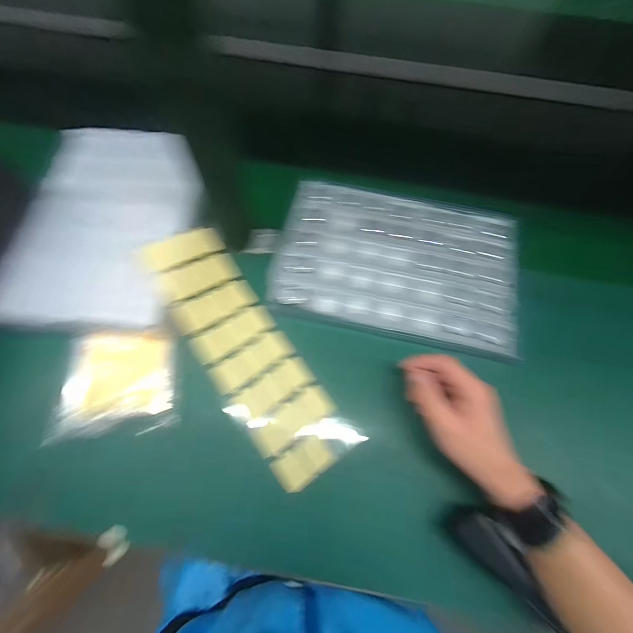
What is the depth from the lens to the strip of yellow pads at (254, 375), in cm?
35.6
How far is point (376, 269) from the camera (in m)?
0.41
